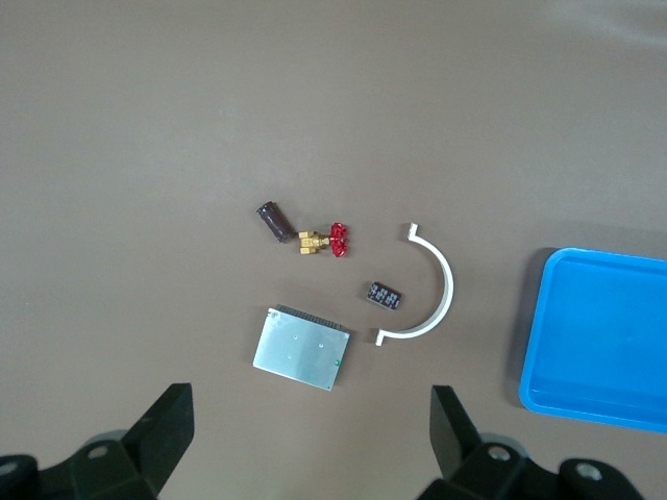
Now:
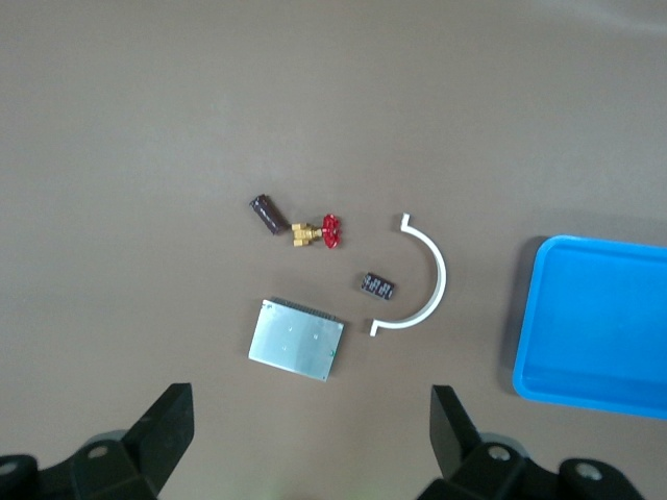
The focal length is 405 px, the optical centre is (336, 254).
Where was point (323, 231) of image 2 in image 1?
[331, 240]
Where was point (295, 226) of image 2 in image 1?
[302, 234]
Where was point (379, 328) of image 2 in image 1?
[385, 338]
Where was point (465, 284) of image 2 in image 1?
[472, 295]
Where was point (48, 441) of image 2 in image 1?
[47, 447]
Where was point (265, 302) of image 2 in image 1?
[270, 310]
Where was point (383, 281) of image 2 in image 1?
[389, 291]
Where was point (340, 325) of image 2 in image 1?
[346, 334]
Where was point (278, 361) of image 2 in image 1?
[283, 370]
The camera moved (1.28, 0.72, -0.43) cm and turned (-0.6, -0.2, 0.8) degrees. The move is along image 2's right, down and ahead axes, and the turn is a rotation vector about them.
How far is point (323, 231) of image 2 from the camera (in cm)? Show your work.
Same point in image 1: (331, 240)
Lens distortion: small
Corrected for the turn = (331, 240) rotated by (0.6, 0.2, -0.8) degrees = (332, 236)
Disparity in x = 332 - 323 = 9 px, too small to triangulate
Estimated depth ≈ 60.0 cm
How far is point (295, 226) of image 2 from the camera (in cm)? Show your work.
Same point in image 1: (302, 234)
Lens distortion: small
Corrected for the turn = (302, 234) rotated by (0.6, 0.2, -0.8) degrees = (303, 230)
Disparity in x = 303 - 295 = 8 px, too small to triangulate
Estimated depth ≈ 62.4 cm
